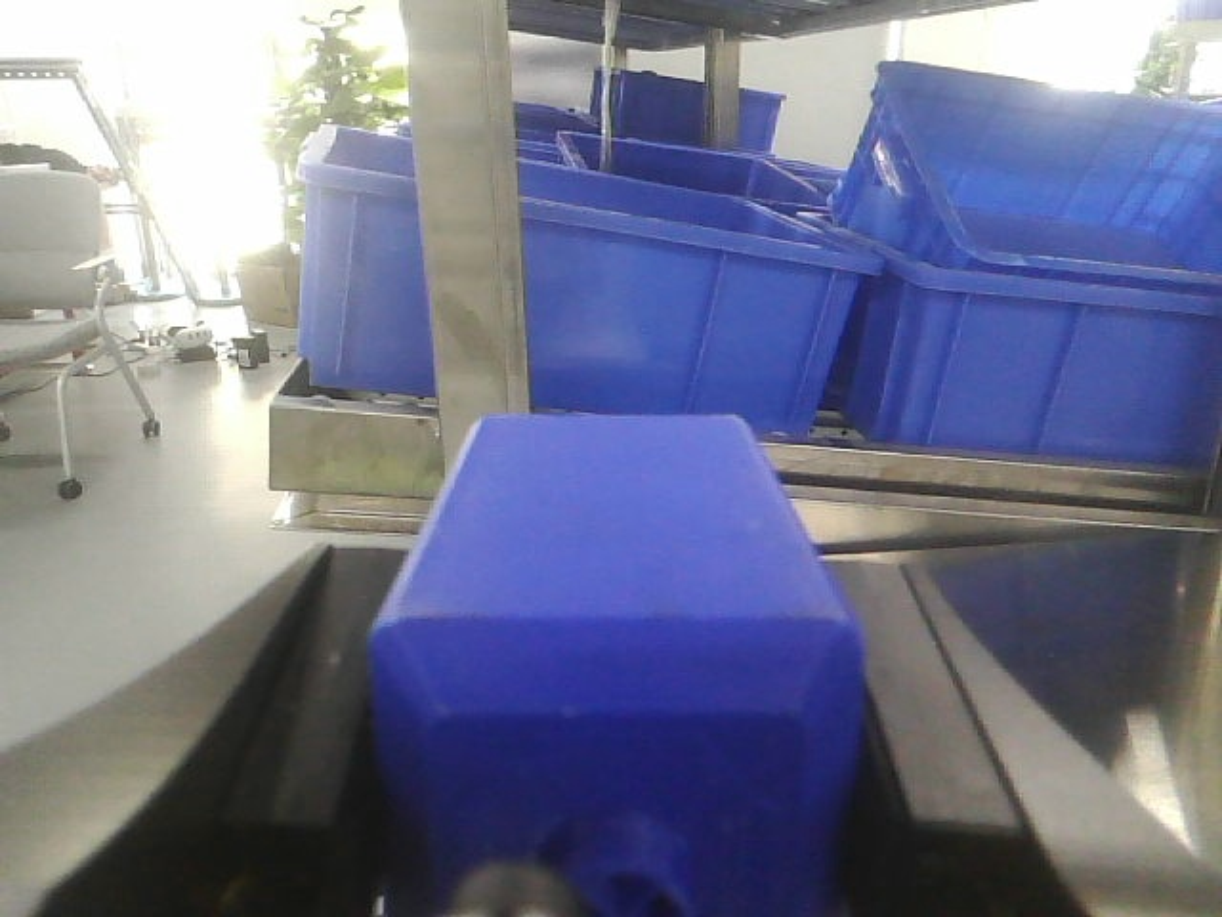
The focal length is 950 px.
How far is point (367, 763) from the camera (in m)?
0.082
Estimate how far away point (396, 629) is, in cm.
7.8
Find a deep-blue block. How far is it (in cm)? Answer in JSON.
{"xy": [617, 639], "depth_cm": 7.7}
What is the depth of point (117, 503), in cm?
224.7
